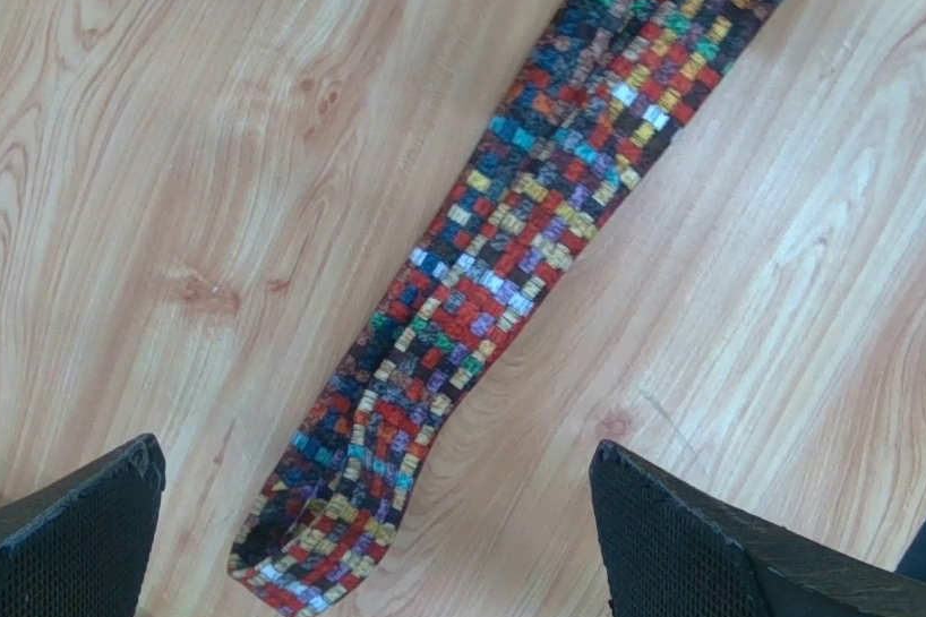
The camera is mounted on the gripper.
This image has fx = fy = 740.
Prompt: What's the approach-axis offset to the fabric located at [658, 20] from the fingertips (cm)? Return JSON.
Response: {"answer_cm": 18.1}

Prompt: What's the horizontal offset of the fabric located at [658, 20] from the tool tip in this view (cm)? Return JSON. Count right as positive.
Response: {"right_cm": 9.8}

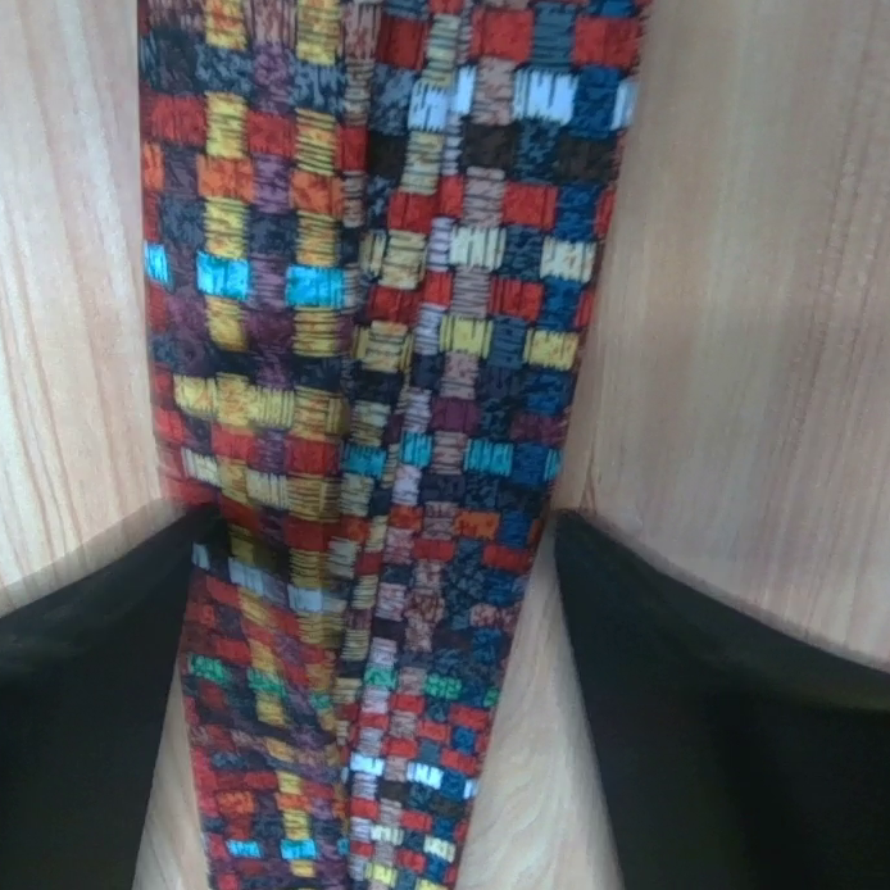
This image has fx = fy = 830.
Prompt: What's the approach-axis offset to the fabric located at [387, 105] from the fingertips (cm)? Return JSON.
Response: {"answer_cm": 2.2}

